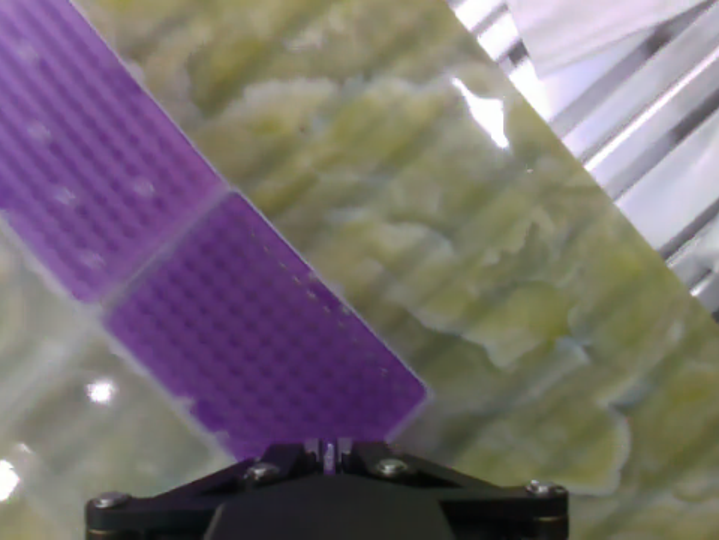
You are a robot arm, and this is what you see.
Query: From the camera, how far is the spot at (156, 395)? (in centimeters) Just the number.
Result: 32.8
Query: What's the 3D distance the spot at (313, 54) to the spot at (156, 395)? (in centimeters) Just the number.
Result: 18.2
Query: please estimate depth for the spot at (285, 83)
(in centimeters) Just the number.
Result: 32.7
Query: Does the spot at (201, 165) sit beyond the 20 centimeters mark from the camera?
Result: Yes
Query: Is the spot at (313, 54) farther from the camera than the spot at (357, 339)?
Result: Yes
